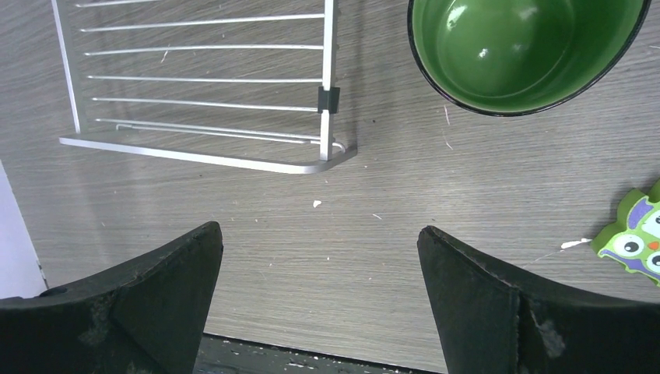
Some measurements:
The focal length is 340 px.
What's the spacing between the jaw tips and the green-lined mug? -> It's 21.1 centimetres.
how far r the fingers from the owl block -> It measures 24.3 centimetres.
